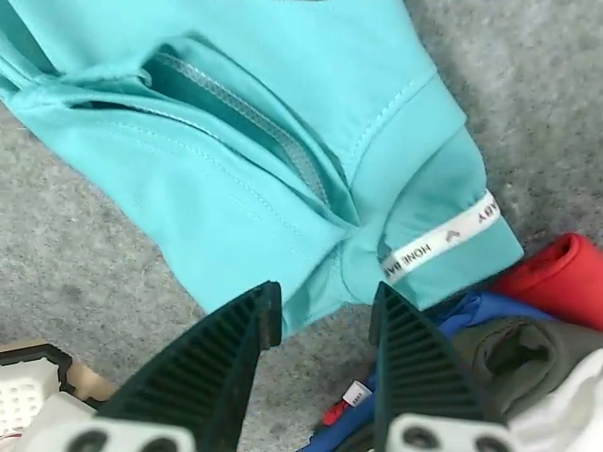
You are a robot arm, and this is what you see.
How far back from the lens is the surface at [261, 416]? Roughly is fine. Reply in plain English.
26 centimeters from the camera.
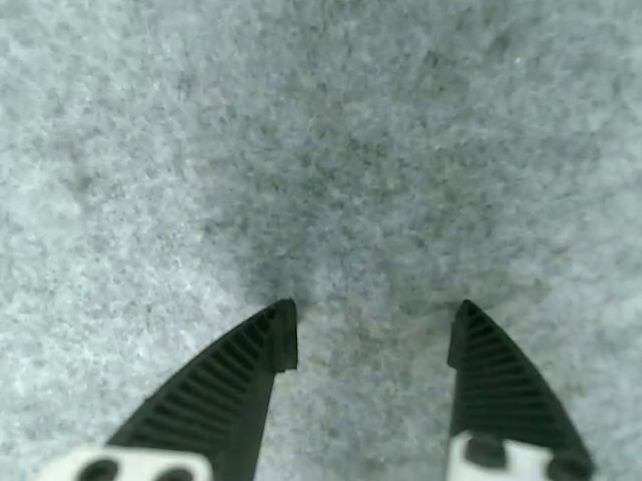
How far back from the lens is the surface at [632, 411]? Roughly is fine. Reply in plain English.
14 centimeters from the camera.
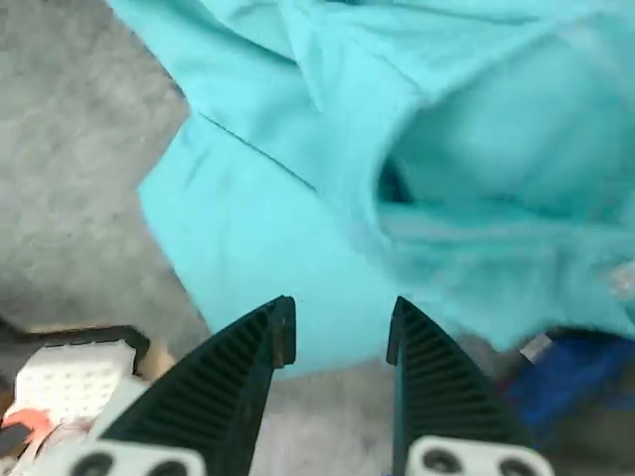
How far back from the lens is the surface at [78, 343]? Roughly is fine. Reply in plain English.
23 centimeters from the camera.
